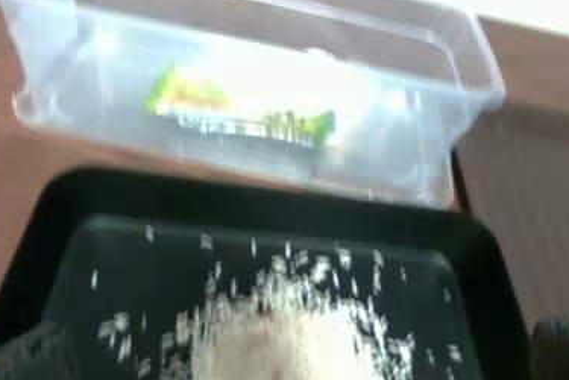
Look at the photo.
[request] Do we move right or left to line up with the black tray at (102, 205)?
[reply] I'd say left.
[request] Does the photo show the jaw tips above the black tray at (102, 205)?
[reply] No.
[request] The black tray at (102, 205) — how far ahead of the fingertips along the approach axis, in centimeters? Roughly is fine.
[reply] That'd be 19 centimeters.
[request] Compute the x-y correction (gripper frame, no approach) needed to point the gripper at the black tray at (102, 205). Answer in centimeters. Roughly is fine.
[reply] It's 12 centimeters left and 8 centimeters down in the gripper's frame.
